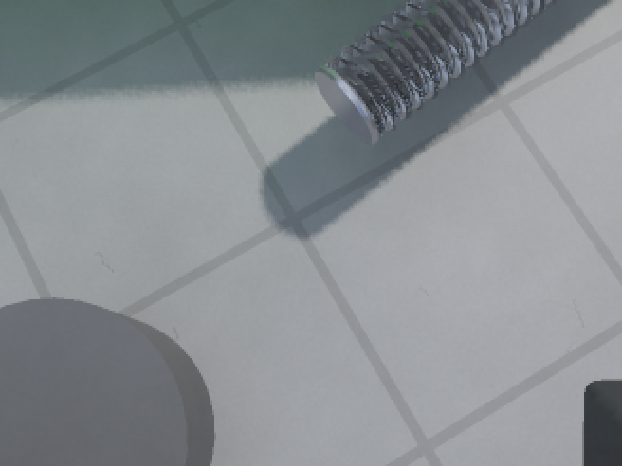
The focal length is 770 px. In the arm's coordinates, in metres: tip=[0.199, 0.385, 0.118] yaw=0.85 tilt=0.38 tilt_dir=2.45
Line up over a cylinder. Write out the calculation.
Cylinder: at (55, 417)
Spot straight below the gripper: (270, 432)
Error right in the image ≈ -0.034 m
Error up in the image ≈ 0.005 m
Image right, in the arm's axes = (cos(yaw), sin(yaw)) = (cos(0.85), sin(0.85)) = (0.660, 0.751)
Image up, in the arm's axes = (-sin(yaw), cos(yaw)) = (-0.751, 0.660)
Move = error right · image right + error up · image up = -0.034 · (0.660, 0.751) + 0.005 · (-0.751, 0.660) = (-0.026, -0.022) m
Target = tip + move = (0.199, 0.385) + (-0.026, -0.022) = (0.173, 0.363) m
Distance to move = √((-0.026)² + (-0.022)²) = 0.034 m
Already lined up (within 0.02 m)? 0.034 ≥ 0.02, so no
